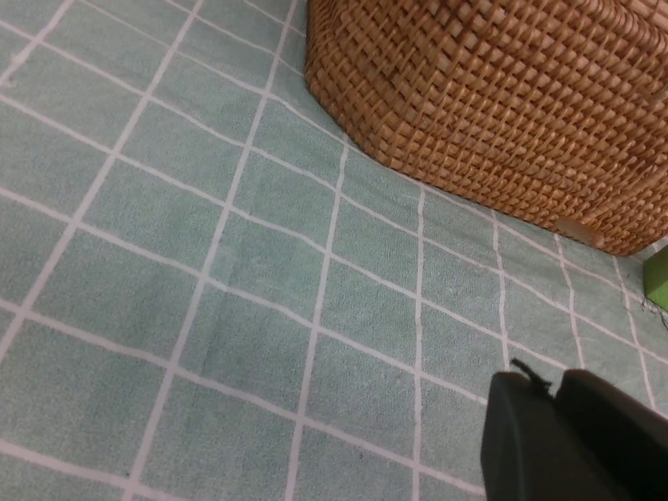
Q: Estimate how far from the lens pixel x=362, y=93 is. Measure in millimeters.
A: Pixel x=362, y=93 sits about 314 millimeters away.
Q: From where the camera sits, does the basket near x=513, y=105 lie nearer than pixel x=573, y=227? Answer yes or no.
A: Yes
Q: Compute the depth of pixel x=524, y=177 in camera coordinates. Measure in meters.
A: The depth is 0.339 meters.
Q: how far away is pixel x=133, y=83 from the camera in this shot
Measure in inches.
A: Depth: 10.5 inches.
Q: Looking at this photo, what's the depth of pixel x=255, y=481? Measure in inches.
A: Looks like 7.5 inches.
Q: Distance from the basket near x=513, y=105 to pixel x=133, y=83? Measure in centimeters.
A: 17.3 centimeters
